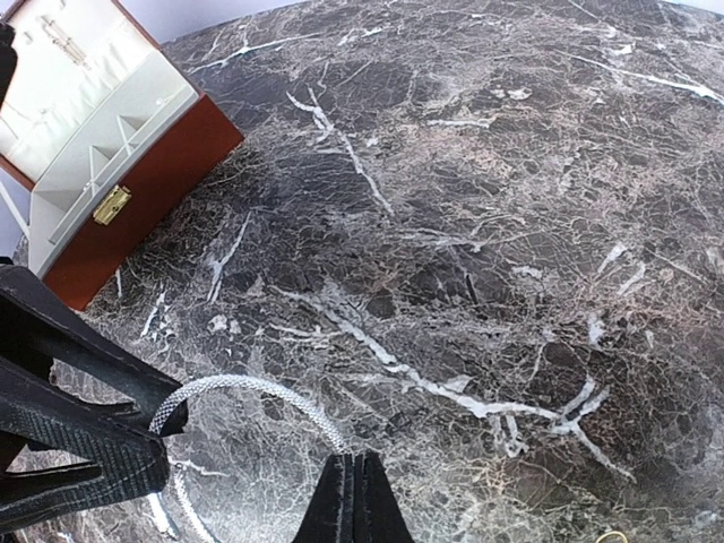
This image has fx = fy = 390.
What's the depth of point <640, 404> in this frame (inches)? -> roughly 5.6 in
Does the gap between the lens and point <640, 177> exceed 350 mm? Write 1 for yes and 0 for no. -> 0
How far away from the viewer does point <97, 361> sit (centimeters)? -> roughly 9.3 cm
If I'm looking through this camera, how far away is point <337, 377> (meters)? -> roughly 0.204 m
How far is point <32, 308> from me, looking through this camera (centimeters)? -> roughly 8.8 cm
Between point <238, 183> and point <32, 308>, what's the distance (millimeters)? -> roughly 217 mm
